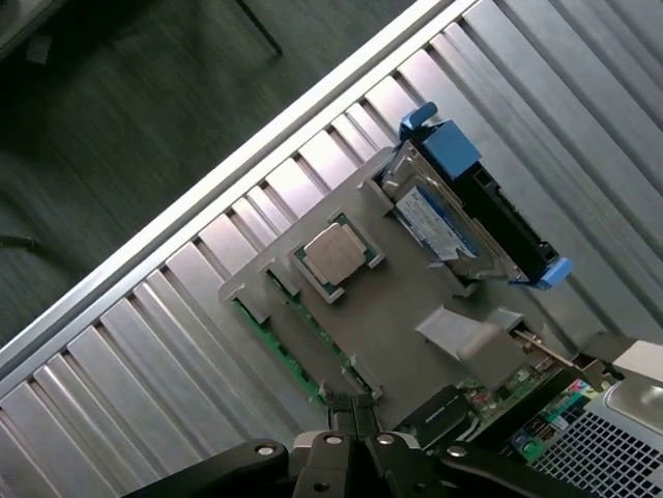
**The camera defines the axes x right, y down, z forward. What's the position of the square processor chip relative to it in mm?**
6, 1, 350

